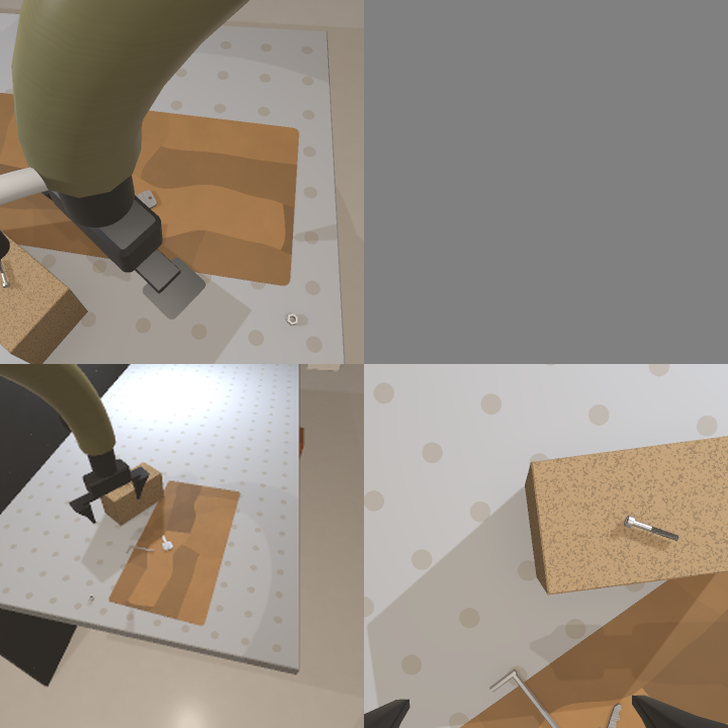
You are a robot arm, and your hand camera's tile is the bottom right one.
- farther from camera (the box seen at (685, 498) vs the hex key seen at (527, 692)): the hex key
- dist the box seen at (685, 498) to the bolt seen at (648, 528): 1.0 inches
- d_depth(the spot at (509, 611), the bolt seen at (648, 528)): 3.1 inches
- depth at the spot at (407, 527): 9.7 inches
